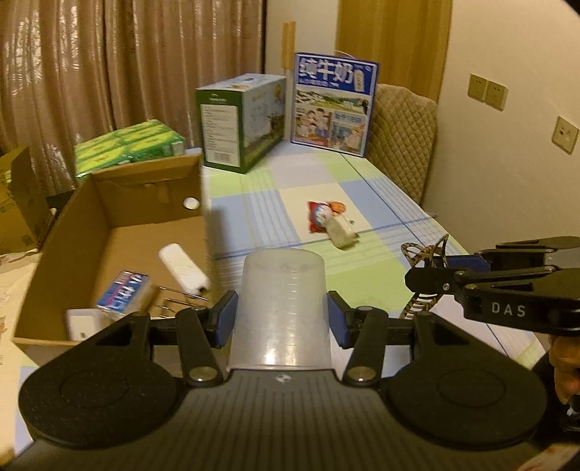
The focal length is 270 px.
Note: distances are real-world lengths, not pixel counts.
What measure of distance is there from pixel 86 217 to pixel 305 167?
1.688 ft

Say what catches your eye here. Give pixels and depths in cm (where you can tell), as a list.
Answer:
- blue carton (123, 292): 30.6 cm
- clear plastic cup (280, 303)
- small white bottle (331, 221): 45.3 cm
- checked cloth (363, 275): 40.5 cm
- padded chair (403, 144): 87.6 cm
- open cardboard box (119, 225): 45.7 cm

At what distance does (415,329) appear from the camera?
8.0cm

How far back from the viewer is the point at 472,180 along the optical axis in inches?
32.74

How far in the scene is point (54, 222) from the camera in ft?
3.338

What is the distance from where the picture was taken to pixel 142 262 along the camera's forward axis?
1.311 ft

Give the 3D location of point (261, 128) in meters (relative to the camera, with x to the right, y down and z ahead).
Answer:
(-0.054, -0.259, 0.647)

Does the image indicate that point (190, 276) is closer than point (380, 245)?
Yes

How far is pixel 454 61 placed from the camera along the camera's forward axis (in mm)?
733

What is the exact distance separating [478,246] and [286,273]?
40.78 inches

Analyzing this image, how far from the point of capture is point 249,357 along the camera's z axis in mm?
113

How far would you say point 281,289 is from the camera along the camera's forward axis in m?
0.136

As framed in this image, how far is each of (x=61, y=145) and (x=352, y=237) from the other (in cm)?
174.1

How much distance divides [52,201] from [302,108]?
1.592 meters

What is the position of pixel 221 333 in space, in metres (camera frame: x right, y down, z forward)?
(-0.026, 0.042, 0.105)

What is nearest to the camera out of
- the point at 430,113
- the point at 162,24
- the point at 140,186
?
the point at 140,186

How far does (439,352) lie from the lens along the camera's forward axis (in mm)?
61

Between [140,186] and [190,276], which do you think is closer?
[190,276]
